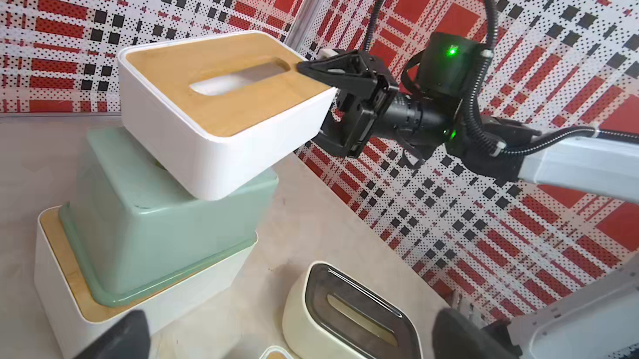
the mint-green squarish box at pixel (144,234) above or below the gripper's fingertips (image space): above
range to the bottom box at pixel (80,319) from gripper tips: 23.4 centimetres
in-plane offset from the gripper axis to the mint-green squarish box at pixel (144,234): 11.3 centimetres to the left and 6.4 centimetres down
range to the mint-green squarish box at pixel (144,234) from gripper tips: 17.5 centimetres
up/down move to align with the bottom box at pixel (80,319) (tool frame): 12.8 centimetres down
